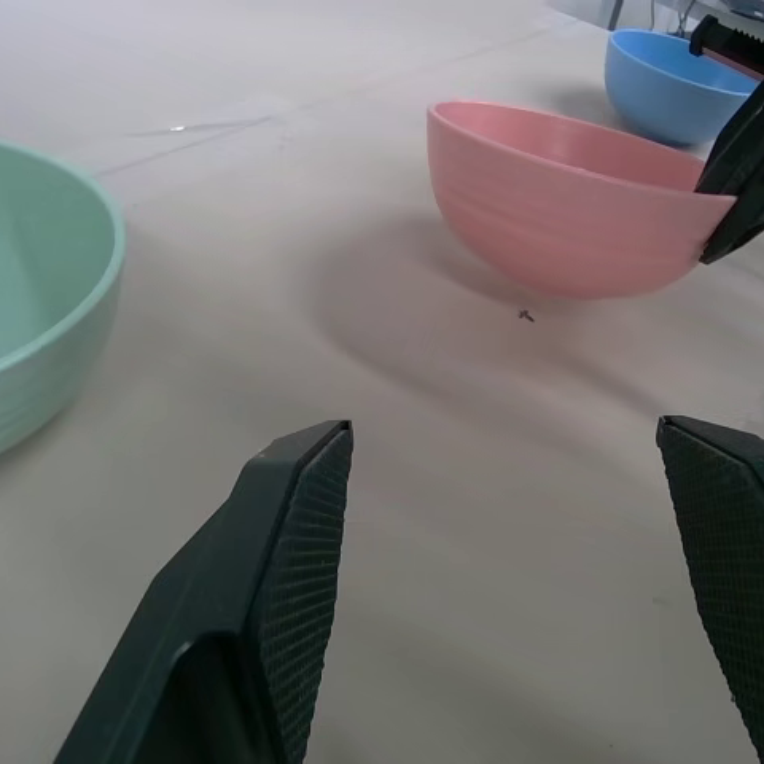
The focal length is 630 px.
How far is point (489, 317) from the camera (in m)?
0.293
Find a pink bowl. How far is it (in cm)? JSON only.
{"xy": [584, 210], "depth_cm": 22.4}
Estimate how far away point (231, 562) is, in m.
0.064
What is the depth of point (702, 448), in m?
0.087
